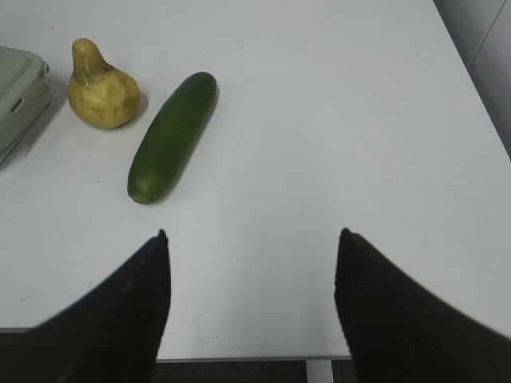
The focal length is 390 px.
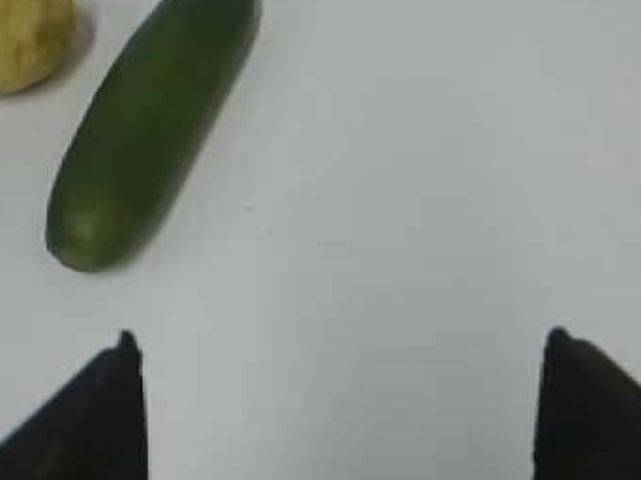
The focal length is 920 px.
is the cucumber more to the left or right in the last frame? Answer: left
